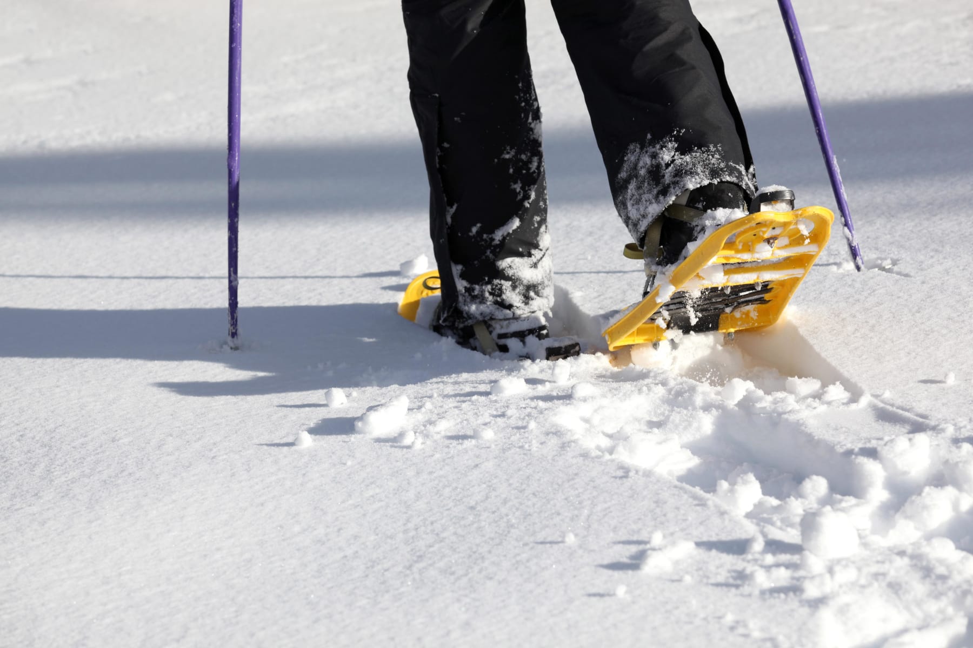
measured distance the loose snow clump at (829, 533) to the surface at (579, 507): 37 cm
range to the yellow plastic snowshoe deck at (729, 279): 258 cm
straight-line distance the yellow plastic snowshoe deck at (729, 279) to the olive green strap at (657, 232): 15 cm
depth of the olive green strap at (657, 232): 262 cm
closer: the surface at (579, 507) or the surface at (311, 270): The surface at (579, 507)
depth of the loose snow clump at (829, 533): 213 cm
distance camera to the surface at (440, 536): 224 cm
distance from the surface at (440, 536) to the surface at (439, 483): 14 cm
